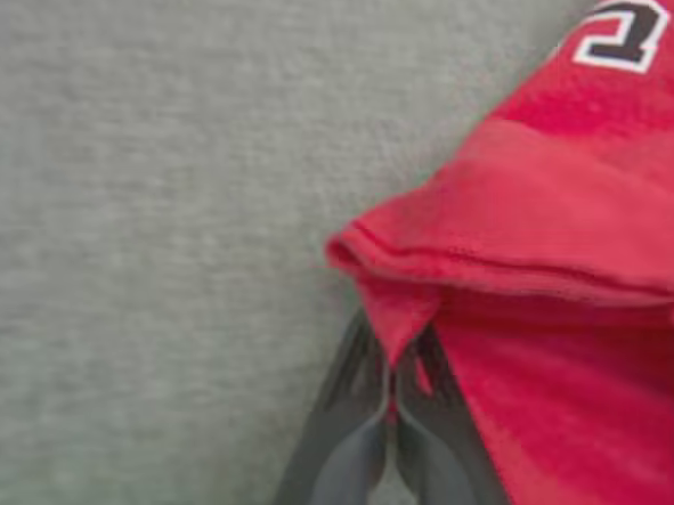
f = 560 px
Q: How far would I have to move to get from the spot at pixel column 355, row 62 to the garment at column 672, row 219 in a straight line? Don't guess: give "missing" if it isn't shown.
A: 2.9 inches
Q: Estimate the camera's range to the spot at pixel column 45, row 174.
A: 3.8 inches
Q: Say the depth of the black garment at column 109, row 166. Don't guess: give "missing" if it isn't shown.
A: missing
